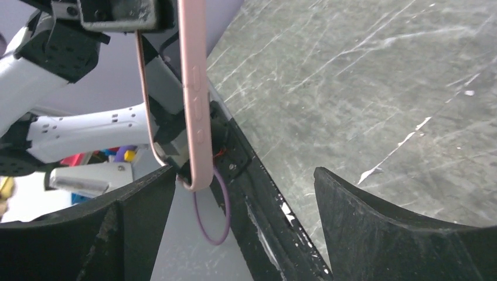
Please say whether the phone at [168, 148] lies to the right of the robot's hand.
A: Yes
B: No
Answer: B: No
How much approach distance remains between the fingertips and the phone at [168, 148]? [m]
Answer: 0.018 m.
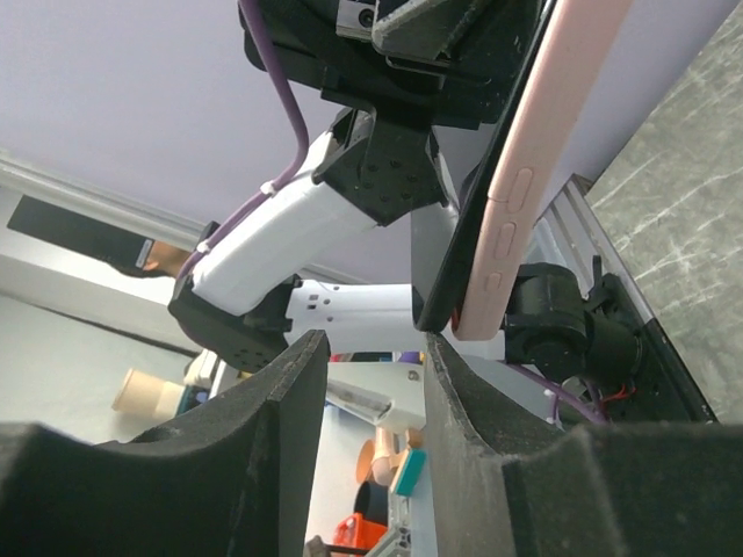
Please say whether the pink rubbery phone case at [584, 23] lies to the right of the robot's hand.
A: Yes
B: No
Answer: A: Yes
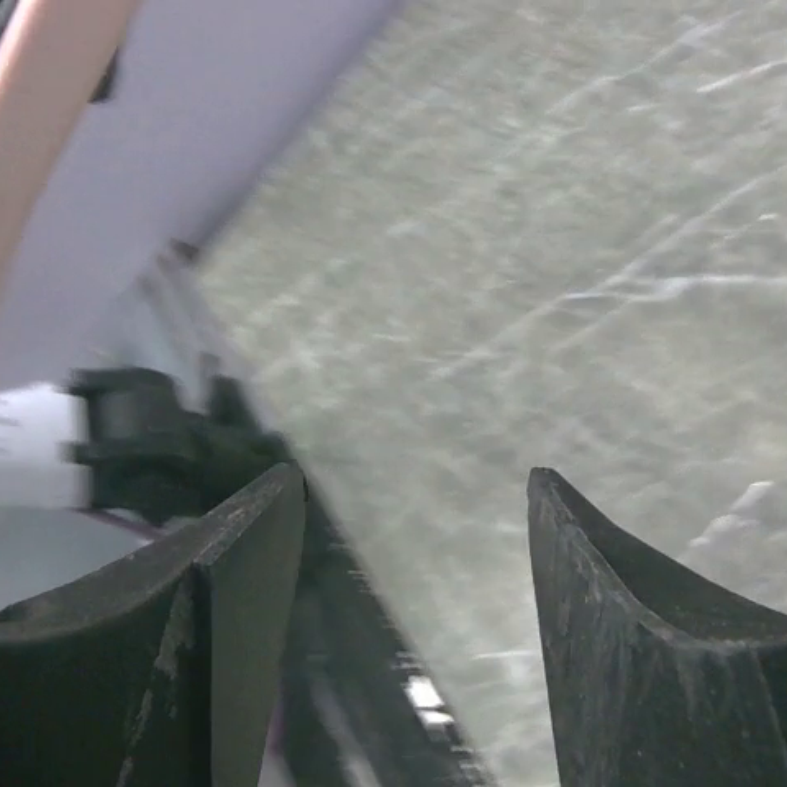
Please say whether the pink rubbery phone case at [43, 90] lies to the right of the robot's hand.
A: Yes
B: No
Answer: B: No
